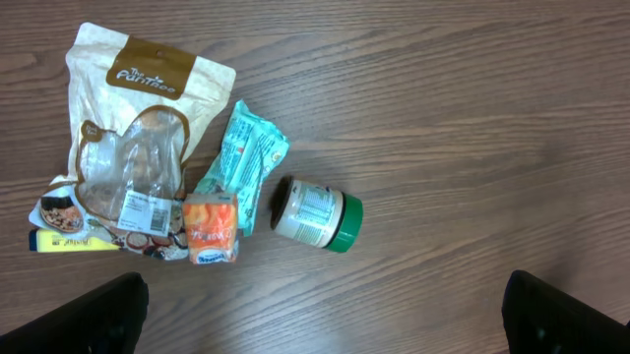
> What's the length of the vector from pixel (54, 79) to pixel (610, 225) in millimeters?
756 mm
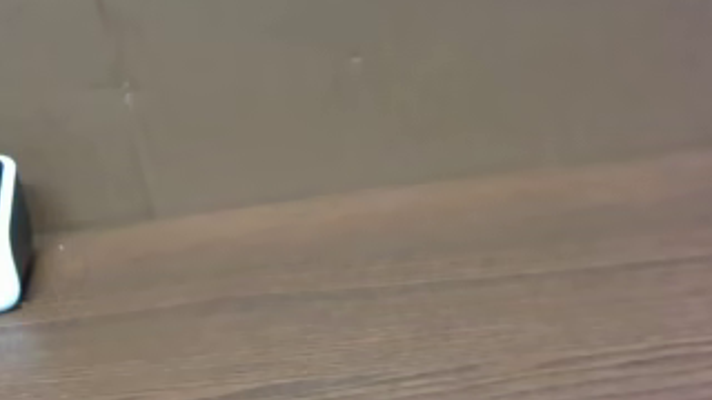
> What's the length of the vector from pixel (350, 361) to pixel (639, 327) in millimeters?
160 mm
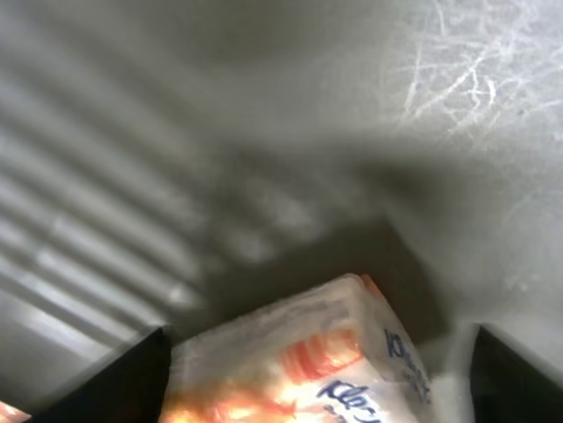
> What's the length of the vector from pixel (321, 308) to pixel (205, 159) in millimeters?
44 mm
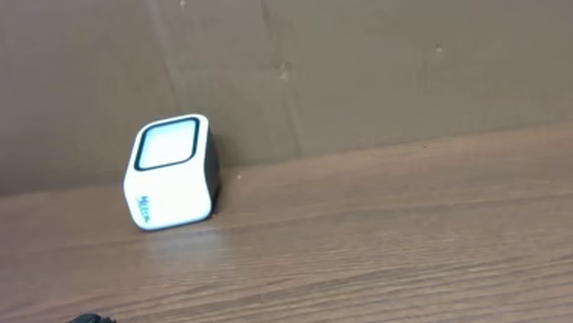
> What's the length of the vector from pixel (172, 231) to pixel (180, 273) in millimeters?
89 mm
